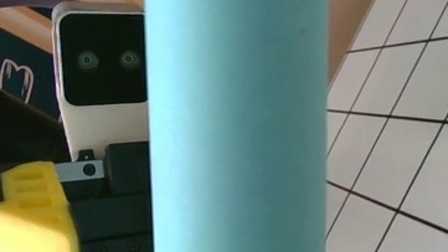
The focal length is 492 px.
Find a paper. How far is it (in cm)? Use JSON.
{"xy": [234, 137], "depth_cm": 4.8}
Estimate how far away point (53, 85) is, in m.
0.696
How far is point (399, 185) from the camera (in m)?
0.511
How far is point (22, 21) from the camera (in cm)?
67.0
